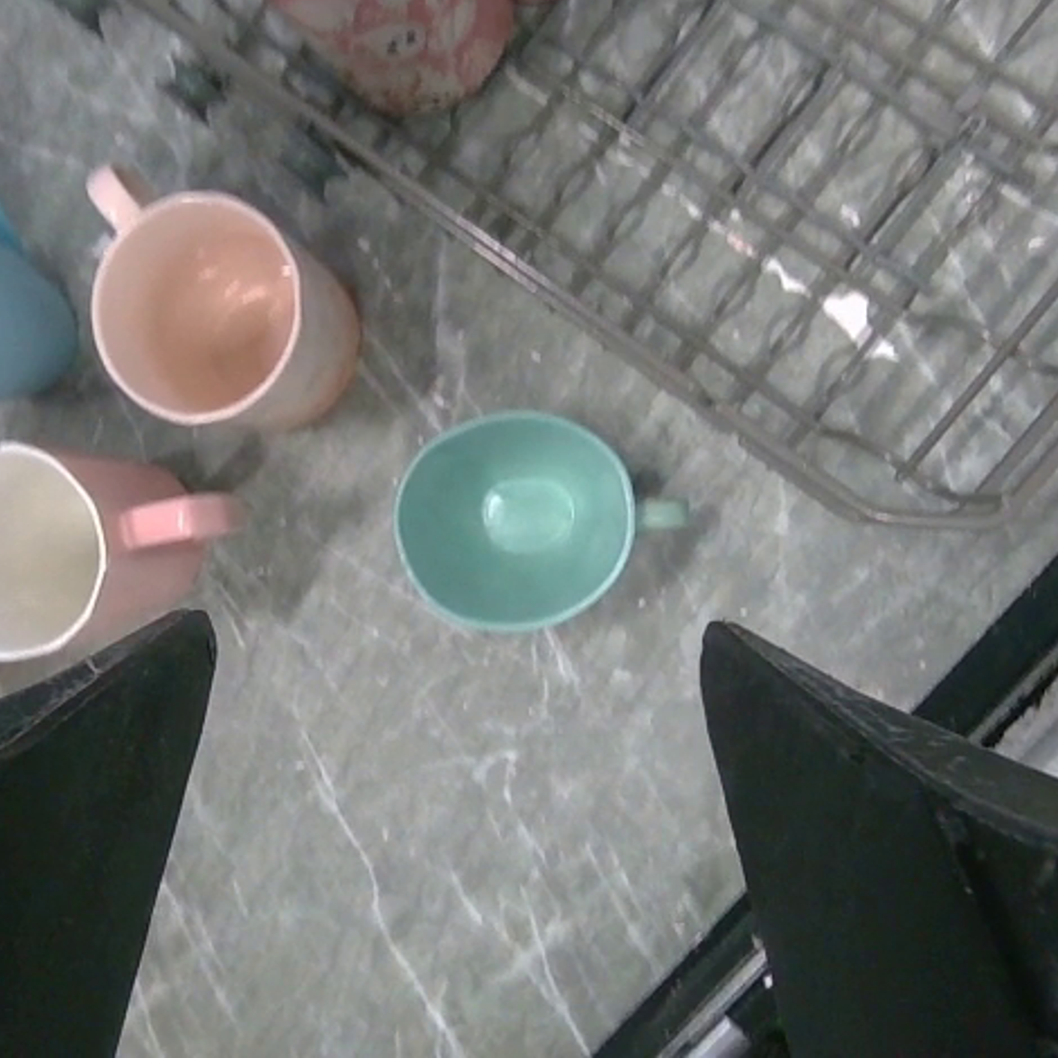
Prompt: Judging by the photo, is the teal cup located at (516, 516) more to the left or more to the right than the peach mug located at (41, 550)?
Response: right

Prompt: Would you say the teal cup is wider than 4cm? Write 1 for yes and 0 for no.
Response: 1

